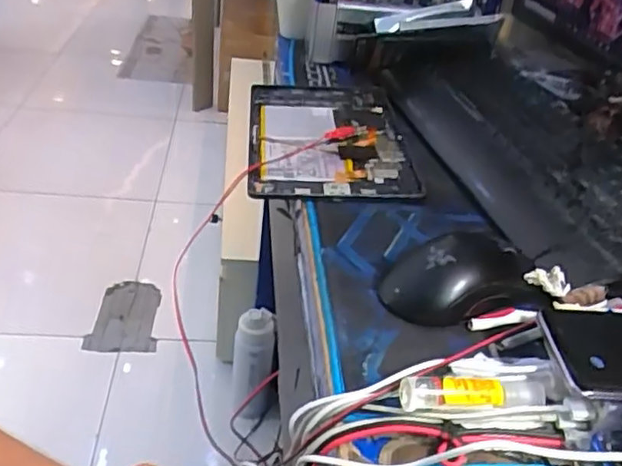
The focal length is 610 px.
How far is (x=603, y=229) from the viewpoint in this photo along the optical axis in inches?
20.50

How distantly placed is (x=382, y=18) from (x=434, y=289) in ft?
1.707

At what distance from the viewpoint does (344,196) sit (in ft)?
1.888

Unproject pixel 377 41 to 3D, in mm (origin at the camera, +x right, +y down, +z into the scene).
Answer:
(87, -252, 801)

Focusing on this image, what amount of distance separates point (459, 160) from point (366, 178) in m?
0.126

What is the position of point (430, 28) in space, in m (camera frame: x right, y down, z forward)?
(0.164, -0.284, 0.842)

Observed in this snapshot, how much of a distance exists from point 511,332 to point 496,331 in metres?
0.011

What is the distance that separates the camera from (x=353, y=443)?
35.4 cm

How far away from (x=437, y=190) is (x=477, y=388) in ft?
0.921

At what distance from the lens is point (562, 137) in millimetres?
663

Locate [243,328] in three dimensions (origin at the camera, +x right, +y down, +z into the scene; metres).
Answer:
(-0.136, 0.192, 1.226)

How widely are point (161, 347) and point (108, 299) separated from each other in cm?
21.3

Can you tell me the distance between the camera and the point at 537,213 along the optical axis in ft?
1.804

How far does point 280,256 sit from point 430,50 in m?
0.486

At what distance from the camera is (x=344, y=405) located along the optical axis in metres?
0.370

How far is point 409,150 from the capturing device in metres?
0.669

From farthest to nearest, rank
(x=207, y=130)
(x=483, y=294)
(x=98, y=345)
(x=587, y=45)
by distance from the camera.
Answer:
(x=207, y=130)
(x=98, y=345)
(x=587, y=45)
(x=483, y=294)

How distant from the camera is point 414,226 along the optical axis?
0.551 m

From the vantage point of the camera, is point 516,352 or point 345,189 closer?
point 516,352

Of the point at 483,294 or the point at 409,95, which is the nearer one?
the point at 483,294

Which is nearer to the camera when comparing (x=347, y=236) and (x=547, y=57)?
(x=347, y=236)

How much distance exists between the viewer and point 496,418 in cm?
36.5

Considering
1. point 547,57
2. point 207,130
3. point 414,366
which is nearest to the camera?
point 414,366
